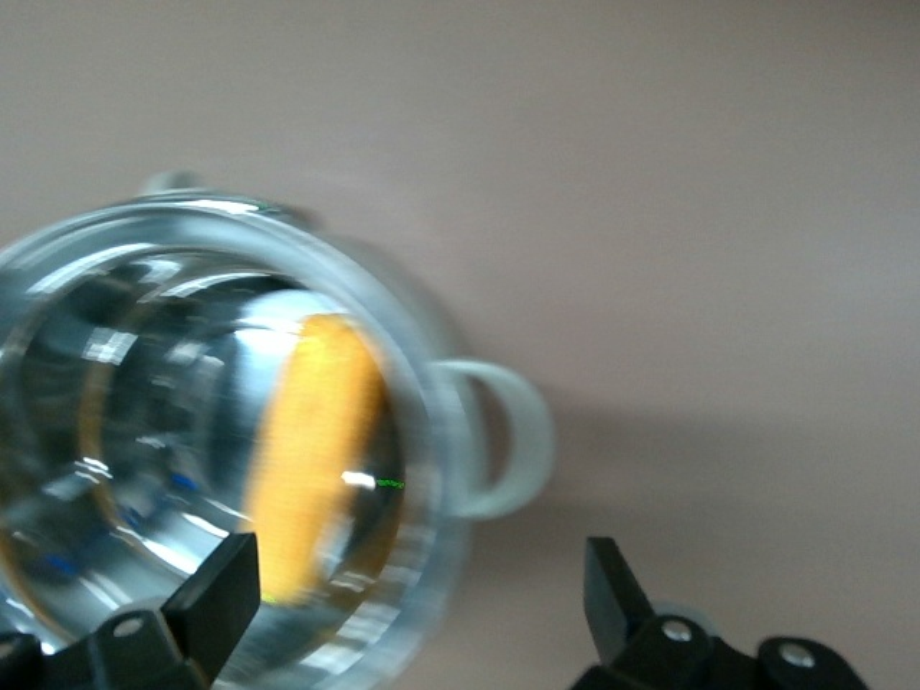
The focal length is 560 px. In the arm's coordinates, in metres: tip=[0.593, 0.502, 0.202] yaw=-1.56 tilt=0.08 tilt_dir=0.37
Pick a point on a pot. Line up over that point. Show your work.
Pot: at (430, 431)
Where the gripper would land: (441, 480)
Error right in the picture ≈ -0.005 m
Error up in the picture ≈ 0.021 m
Picture right, in the arm's axes = (cos(yaw), sin(yaw)) = (cos(-1.56), sin(-1.56)) = (0.011, -1.000)
Picture up, in the arm's axes = (-sin(yaw), cos(yaw)) = (1.000, 0.011)
Move = error right × picture right + error up × picture up = -0.005 × (0.011, -1.000) + 0.021 × (1.000, 0.011) = (0.021, 0.005) m
New position = tip + move = (0.593, 0.502) + (0.021, 0.005) = (0.614, 0.507) m
Length of the move = √(0.021² + 0.005²) = 0.022 m
Lined up already (within 0.02 m)? 0.022 ≥ 0.02, so no
